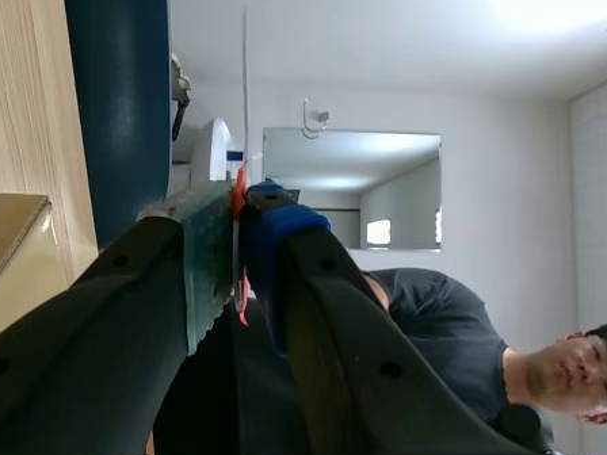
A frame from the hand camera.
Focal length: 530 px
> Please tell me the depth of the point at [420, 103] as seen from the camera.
The point at [420, 103] sits 105.9 inches from the camera.
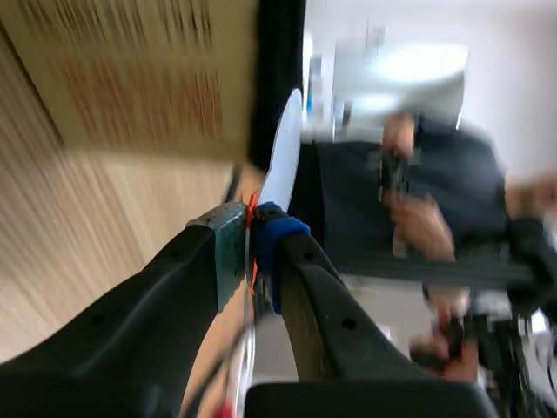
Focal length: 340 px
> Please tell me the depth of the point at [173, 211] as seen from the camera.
The point at [173, 211] sits 12.1 inches from the camera.
